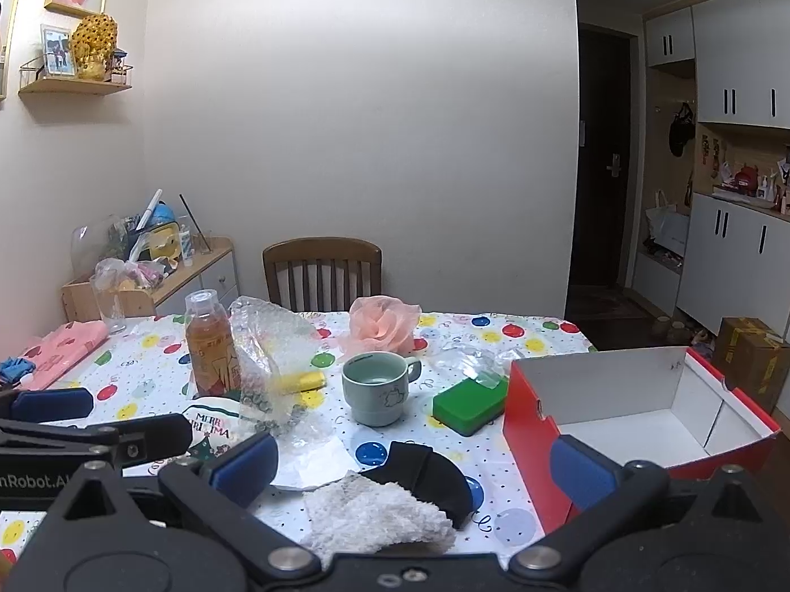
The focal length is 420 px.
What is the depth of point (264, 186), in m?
1.370
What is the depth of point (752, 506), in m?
0.062
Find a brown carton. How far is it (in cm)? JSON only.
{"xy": [753, 358], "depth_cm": 142.4}
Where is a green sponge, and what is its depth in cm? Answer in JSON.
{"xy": [467, 406], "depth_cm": 53.7}
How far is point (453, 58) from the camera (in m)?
1.208
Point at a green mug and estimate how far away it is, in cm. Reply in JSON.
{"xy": [383, 403], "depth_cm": 52.1}
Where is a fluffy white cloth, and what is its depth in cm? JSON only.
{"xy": [354, 513], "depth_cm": 35.7}
